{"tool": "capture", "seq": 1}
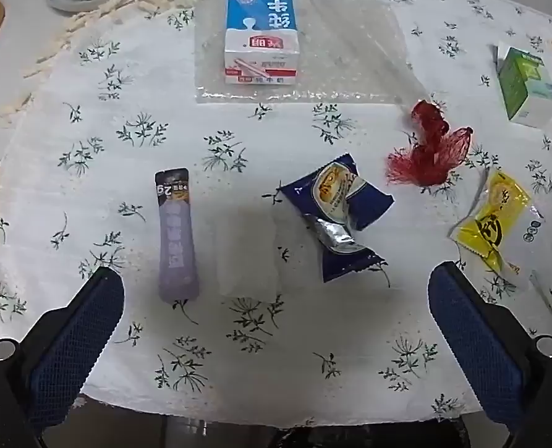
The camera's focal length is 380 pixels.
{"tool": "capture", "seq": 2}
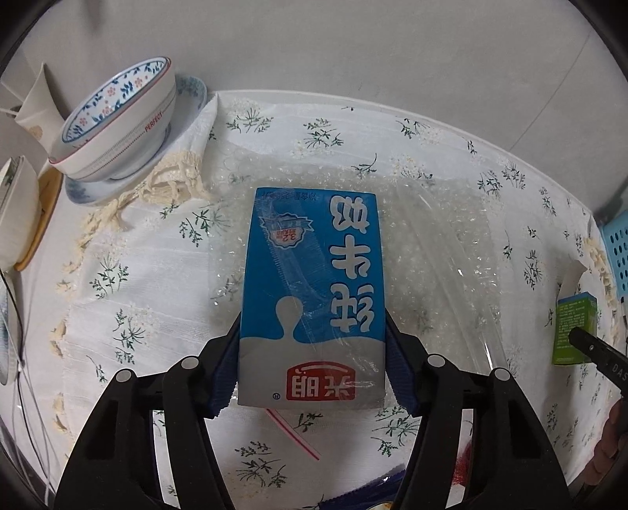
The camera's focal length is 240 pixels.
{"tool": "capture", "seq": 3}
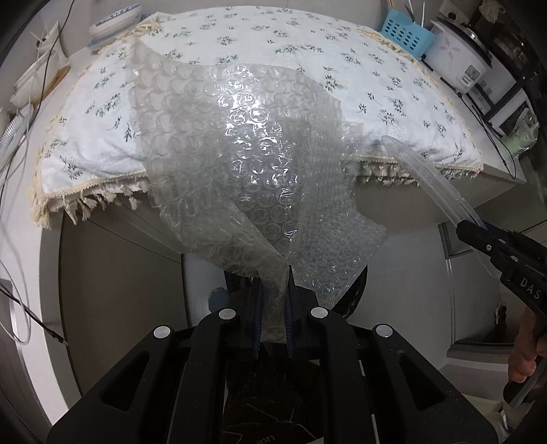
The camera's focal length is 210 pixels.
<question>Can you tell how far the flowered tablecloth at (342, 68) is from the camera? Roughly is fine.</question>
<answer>In this image, the depth of the flowered tablecloth at (342, 68) is roughly 26 cm.</answer>
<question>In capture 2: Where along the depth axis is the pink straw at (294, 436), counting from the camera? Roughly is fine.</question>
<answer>The depth of the pink straw at (294, 436) is 13 cm.</answer>
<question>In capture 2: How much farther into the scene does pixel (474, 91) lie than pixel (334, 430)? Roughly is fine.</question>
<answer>Pixel (474, 91) sits deeper in the scene than pixel (334, 430), by 4 cm.</answer>
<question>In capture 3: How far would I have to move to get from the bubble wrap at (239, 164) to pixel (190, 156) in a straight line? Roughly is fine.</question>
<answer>The real-world distance between the bubble wrap at (239, 164) and pixel (190, 156) is approximately 4 cm.</answer>
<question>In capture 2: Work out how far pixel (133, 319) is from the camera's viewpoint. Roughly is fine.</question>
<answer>Relative to the camera, pixel (133, 319) sits at a depth of 15 cm.</answer>
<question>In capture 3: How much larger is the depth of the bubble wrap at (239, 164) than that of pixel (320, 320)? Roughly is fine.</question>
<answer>The depth gap between pixel (320, 320) and the farther bubble wrap at (239, 164) is 8 cm.</answer>
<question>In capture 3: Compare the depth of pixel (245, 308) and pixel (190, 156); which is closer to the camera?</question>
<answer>Of pixel (245, 308) and pixel (190, 156), the shallower in depth is pixel (245, 308).</answer>
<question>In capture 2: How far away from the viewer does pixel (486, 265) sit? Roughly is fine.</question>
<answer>The depth of pixel (486, 265) is 17 cm.</answer>
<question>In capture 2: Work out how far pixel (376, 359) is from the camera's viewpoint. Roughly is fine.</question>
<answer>The camera is separated from pixel (376, 359) by 9 cm.</answer>
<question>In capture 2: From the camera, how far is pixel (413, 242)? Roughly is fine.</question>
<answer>In camera coordinates, pixel (413, 242) has a depth of 17 cm.</answer>
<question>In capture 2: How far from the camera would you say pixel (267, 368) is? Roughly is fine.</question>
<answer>Pixel (267, 368) lies at roughly 9 cm from the camera.</answer>
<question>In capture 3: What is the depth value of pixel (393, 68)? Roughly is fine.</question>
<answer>The range from the camera to pixel (393, 68) is 31 cm.</answer>
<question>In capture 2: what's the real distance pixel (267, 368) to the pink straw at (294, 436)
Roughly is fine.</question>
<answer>Measured in 3D, the distance from pixel (267, 368) to the pink straw at (294, 436) is 8 cm.</answer>
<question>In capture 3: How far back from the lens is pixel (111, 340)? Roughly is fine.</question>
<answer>The depth of pixel (111, 340) is 26 cm.</answer>
